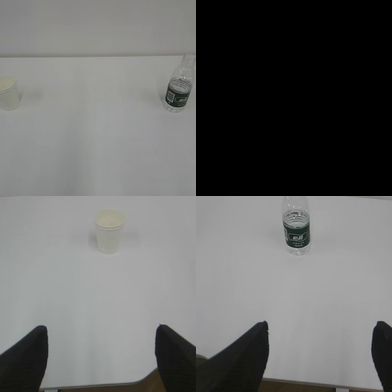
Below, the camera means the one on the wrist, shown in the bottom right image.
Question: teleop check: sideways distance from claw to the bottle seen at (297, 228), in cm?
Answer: left by 4

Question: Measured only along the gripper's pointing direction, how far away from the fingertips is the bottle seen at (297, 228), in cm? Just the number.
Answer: 34

